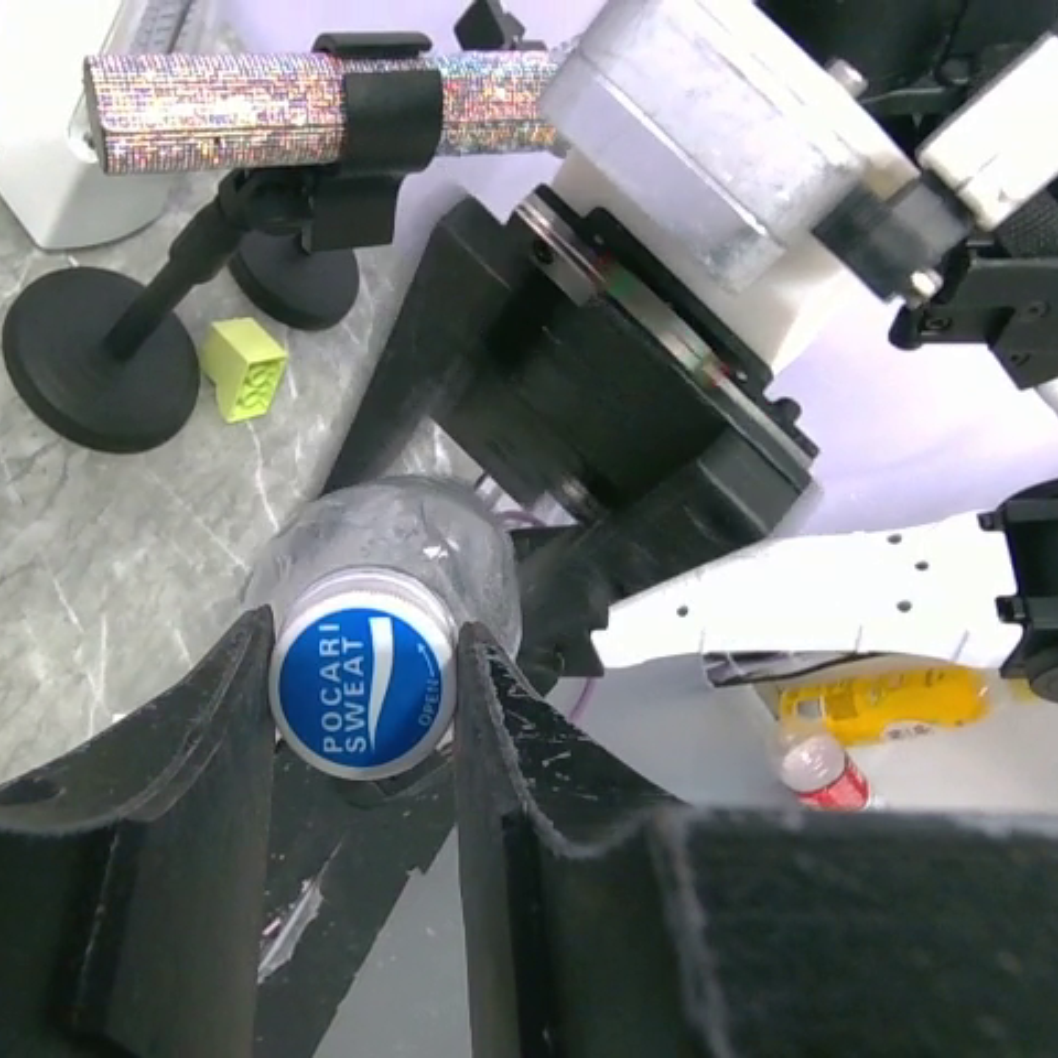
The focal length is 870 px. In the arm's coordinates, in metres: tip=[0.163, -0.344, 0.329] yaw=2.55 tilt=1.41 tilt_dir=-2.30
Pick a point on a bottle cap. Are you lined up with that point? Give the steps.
Bottle cap: pixel (360, 666)
Where the gripper would land if it went straight down: (375, 636)
Gap right in the image ≈ -0.019 m
Gap up in the image ≈ -0.015 m
Image right, in the arm's axes = (cos(yaw), sin(yaw)) = (cos(2.55), sin(2.55)) = (-0.830, 0.558)
Image up, in the arm's axes = (-sin(yaw), cos(yaw)) = (-0.558, -0.830)
Move = gap right × image right + gap up × image up = -0.019 × (-0.830, 0.558) + (-0.015) × (-0.558, -0.830) = (0.024, 0.002) m
Target = tip + move = (0.163, -0.344) + (0.024, 0.002) = (0.187, -0.342) m
Distance to move = √(0.024² + 0.002²) = 0.024 m
Lined up (within 0.02 m)? 0.024 ≥ 0.02, so no
